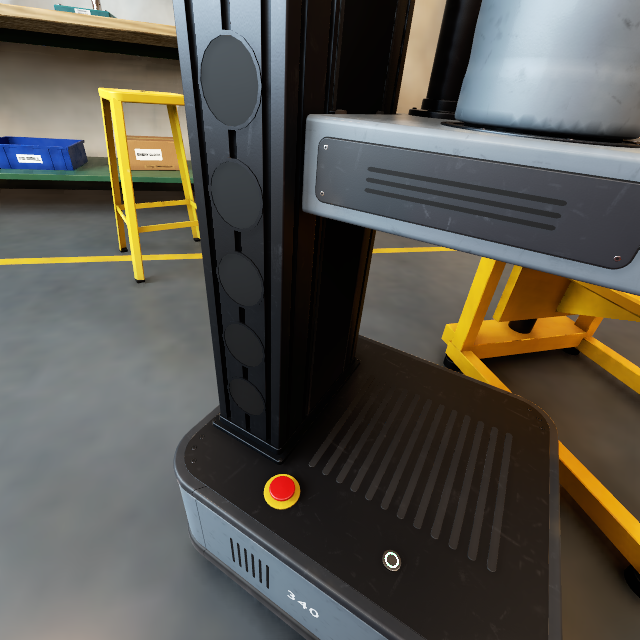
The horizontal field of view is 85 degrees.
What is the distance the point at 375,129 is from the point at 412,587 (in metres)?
0.453

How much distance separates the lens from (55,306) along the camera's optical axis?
121.0 cm

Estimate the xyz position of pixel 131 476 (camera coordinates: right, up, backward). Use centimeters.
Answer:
(-39.1, -32.5, -71.7)

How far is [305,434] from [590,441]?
0.813 meters

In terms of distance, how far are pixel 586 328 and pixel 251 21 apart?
131.7 cm

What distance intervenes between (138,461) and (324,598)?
0.534 meters

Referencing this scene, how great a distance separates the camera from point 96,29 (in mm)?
1578

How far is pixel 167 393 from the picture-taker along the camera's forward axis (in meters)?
0.914

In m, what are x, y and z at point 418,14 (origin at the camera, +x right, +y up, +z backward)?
(0.682, 2.114, -2.389)

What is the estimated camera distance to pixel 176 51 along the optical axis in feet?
6.927

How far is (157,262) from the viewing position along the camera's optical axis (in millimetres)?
1562

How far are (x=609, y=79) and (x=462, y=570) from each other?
47.1cm

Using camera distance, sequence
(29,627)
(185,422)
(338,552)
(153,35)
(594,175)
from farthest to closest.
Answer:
(153,35) > (185,422) > (29,627) > (338,552) > (594,175)

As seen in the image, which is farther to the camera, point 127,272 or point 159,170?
point 159,170

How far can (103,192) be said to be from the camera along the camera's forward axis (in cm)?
242.0

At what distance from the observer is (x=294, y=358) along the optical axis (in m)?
0.430

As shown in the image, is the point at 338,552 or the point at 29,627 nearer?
the point at 338,552

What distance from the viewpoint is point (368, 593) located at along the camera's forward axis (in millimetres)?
368

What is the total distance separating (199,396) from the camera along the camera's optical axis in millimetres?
914

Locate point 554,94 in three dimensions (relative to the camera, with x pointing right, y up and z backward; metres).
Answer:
(0.154, 0.148, -0.226)

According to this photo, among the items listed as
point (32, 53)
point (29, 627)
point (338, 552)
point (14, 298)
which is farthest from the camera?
point (32, 53)

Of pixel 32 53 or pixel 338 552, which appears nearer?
pixel 338 552

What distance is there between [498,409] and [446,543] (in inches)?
10.88
